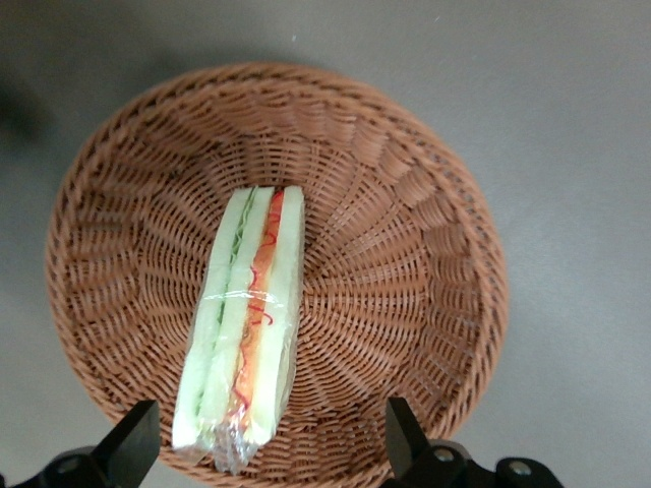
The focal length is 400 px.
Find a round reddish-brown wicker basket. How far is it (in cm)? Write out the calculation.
Pixel: (426, 234)
Opposite edges: (47, 275), (506, 275)
Size in the image = 506 - 47 = 459 px
True size ≈ 28.6 cm
Depth = focal length · true size / size in the image = 400 · 28.6 / 459 = 24.9 cm
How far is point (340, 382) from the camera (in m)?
0.303
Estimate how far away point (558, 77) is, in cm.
24.6
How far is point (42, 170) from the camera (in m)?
0.291
